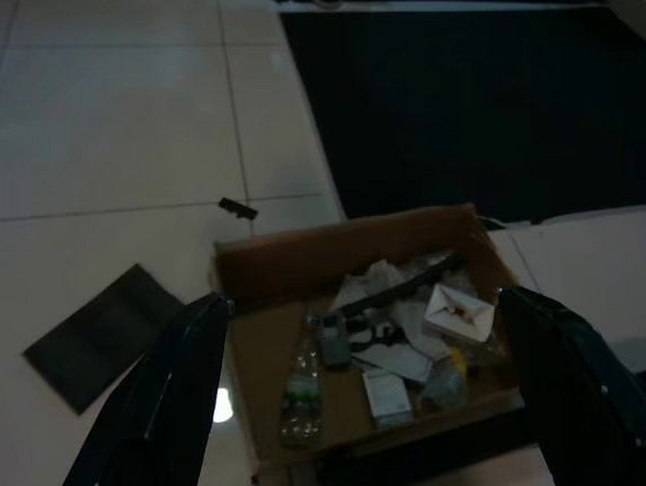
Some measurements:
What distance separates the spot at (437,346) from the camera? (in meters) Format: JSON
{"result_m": 0.76}

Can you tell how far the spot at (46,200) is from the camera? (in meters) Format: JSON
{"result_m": 0.87}

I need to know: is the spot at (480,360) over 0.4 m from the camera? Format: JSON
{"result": true}

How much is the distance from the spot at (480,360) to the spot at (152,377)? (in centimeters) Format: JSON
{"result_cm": 77}

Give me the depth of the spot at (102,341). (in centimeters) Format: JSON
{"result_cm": 73}

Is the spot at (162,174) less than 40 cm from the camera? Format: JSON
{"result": false}

